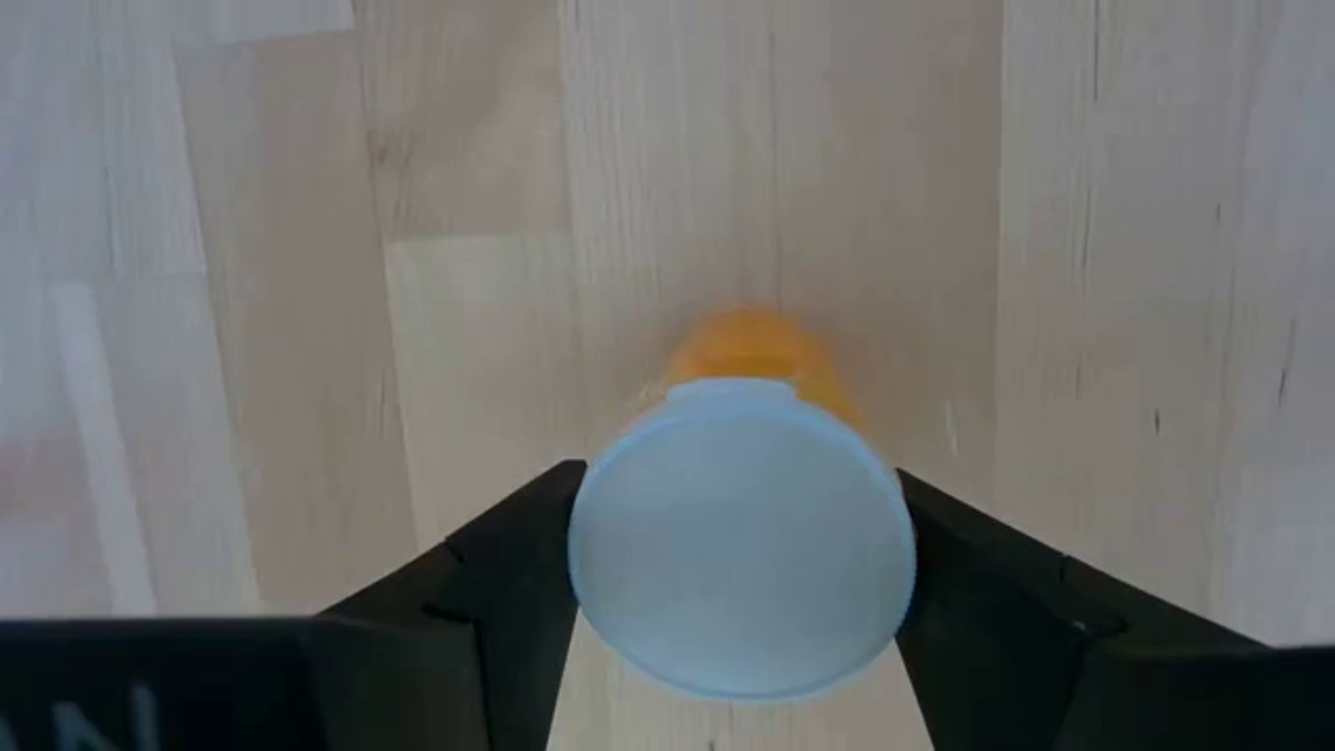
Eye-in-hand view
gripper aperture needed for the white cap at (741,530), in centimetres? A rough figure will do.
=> 4cm
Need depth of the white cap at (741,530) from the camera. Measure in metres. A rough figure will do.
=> 0.09m
